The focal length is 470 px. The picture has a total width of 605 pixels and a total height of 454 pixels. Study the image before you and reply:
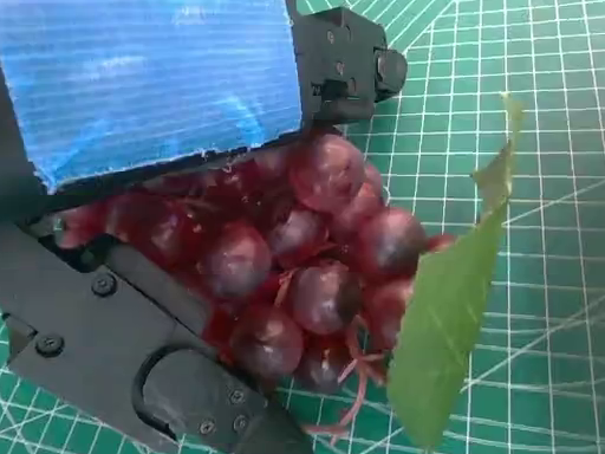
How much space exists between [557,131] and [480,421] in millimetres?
99

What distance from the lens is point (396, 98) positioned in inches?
7.17

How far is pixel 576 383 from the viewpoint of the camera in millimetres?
110

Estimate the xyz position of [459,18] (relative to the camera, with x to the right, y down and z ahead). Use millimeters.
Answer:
(68, -90, 201)

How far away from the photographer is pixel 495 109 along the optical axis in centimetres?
16.6

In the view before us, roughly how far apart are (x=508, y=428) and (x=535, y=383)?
13 mm

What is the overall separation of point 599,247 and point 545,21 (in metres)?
0.107

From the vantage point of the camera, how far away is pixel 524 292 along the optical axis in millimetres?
126

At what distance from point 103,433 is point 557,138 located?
16.9 cm

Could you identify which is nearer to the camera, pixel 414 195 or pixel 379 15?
pixel 414 195

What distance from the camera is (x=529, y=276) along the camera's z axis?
0.128m

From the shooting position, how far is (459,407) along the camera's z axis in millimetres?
113

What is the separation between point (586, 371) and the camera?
0.363ft

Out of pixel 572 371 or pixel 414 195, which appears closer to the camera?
pixel 572 371

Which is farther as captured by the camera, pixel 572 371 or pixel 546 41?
pixel 546 41

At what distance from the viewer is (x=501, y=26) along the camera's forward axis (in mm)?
191

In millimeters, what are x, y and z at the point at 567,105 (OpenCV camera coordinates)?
(91, -42, 159)

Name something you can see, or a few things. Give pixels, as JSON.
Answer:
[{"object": "green leaf", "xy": [450, 305]}]
